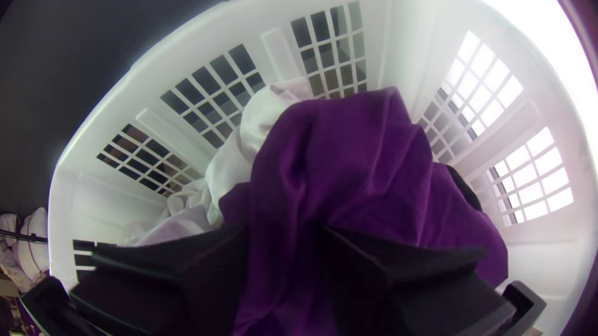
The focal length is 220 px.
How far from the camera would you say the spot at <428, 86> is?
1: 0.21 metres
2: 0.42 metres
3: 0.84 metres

1

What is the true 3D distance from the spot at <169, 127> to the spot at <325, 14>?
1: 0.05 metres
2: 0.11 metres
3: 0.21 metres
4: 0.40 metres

3

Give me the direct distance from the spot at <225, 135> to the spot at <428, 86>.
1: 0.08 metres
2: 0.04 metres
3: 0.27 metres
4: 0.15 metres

3

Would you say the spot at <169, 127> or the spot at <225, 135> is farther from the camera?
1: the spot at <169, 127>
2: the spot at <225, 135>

2

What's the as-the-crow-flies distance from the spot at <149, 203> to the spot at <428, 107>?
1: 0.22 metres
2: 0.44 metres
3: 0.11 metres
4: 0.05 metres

2

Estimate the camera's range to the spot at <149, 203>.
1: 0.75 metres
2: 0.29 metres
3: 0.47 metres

2

